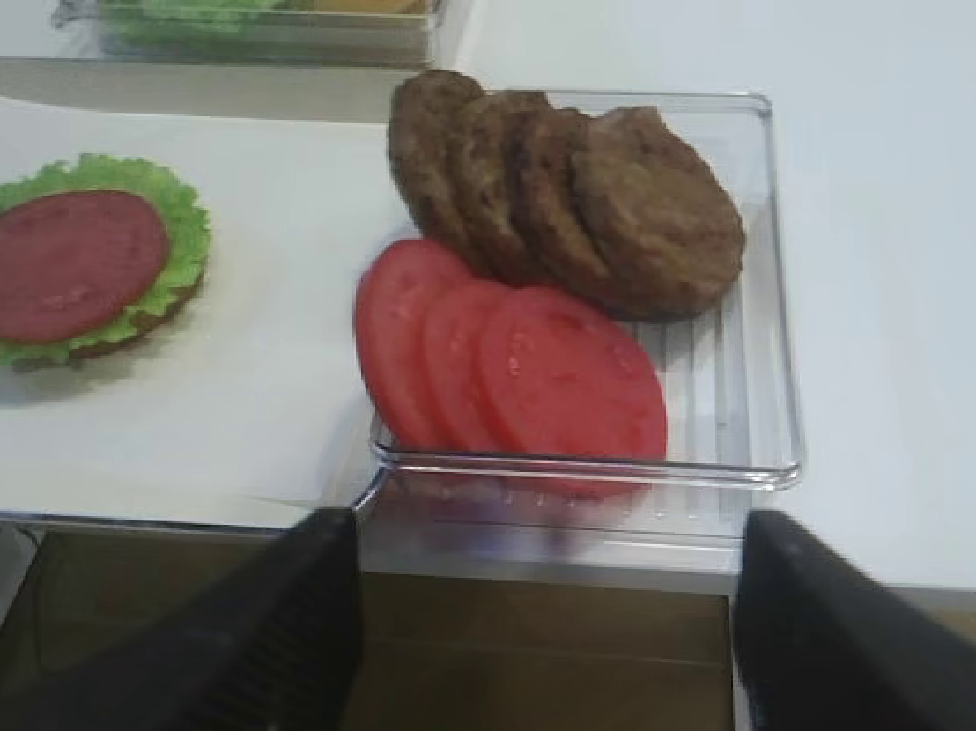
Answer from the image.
Q: Current distance from fingertips to the red tomato slice at pixel x=416, y=272? Answer in cm.
A: 18.1 centimetres
Q: Estimate how far the ruffled green lettuce round at pixel x=138, y=177 sits to the left or right of the gripper tips. Answer in cm.
A: 17.9 centimetres left
Q: Along the tool's up/down axis, how far is the ruffled green lettuce round at pixel x=138, y=177 from the gripper's pointing line? Answer in cm.
A: 1.8 centimetres up
Q: Suppose you drive the end effector forward by 20 centimetres. Would you still come up short of the ruffled green lettuce round at pixel x=138, y=177?
A: yes
